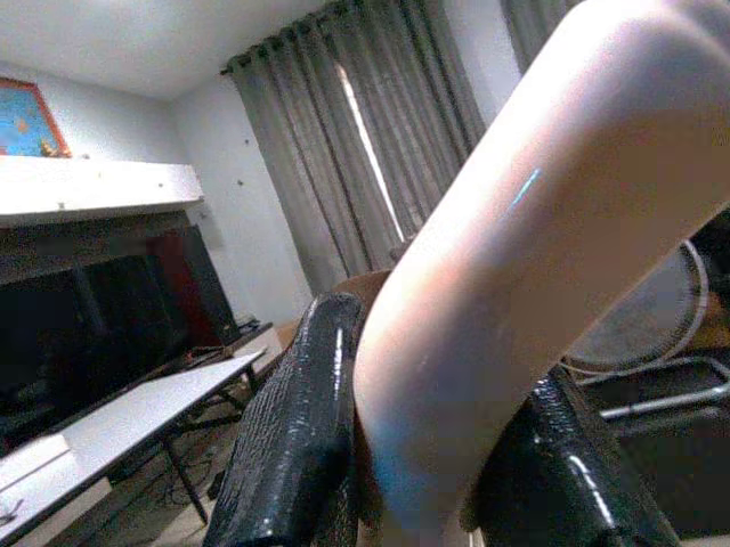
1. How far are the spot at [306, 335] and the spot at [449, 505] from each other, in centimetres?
3.1
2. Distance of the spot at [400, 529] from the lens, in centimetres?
6.3
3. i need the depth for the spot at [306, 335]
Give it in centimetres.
7.0
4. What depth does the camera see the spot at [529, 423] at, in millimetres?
61
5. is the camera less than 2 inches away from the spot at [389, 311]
no
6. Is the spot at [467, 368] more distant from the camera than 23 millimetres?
yes
